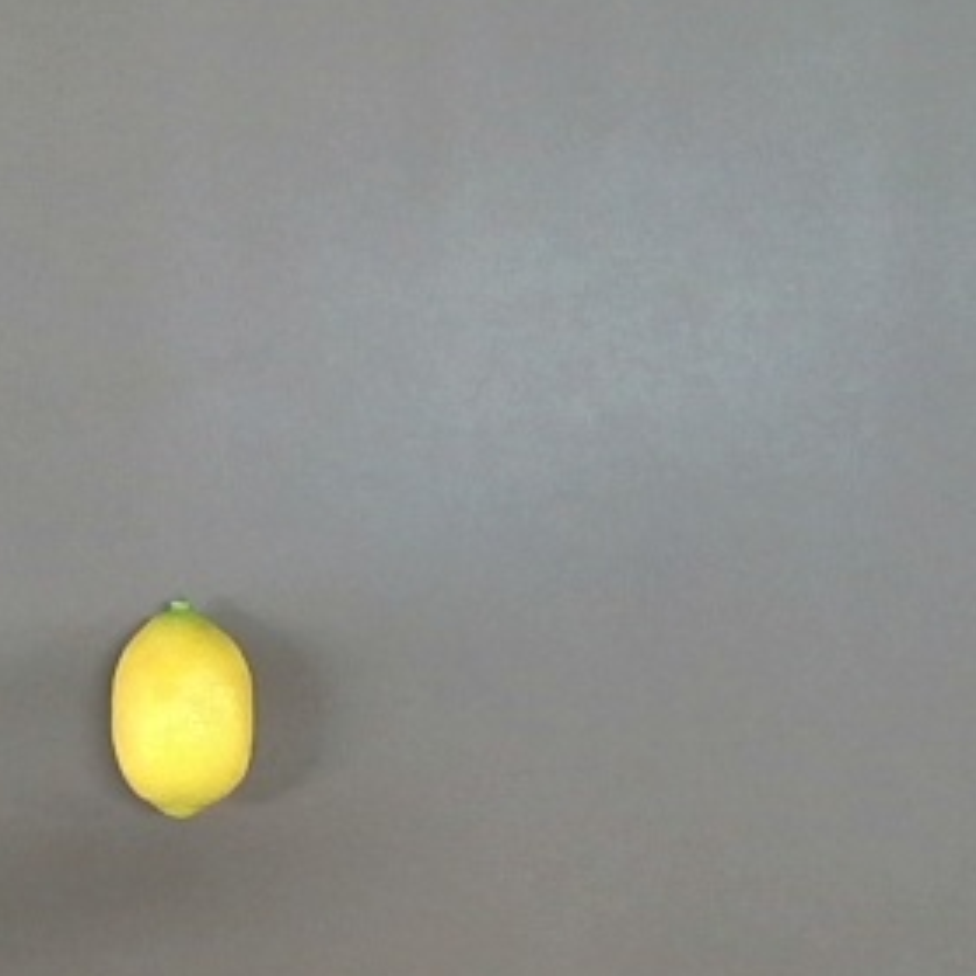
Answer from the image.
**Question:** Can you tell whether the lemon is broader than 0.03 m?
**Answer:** Yep

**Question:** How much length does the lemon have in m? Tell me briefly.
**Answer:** 0.091 m.

